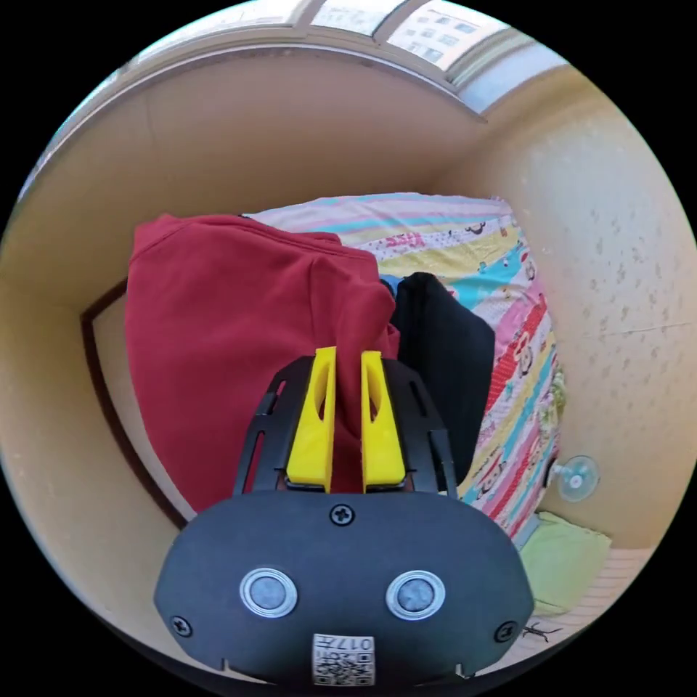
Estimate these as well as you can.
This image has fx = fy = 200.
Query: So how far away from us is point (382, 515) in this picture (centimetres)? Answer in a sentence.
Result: Point (382, 515) appears at a camera distance of 4.7 centimetres.
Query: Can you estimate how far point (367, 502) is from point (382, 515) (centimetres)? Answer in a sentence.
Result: The Euclidean distance from point (382, 515) to point (367, 502) measures 0.6 centimetres.
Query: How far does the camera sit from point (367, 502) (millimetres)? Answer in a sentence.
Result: The camera sees point (367, 502) at a depth of 50 millimetres.
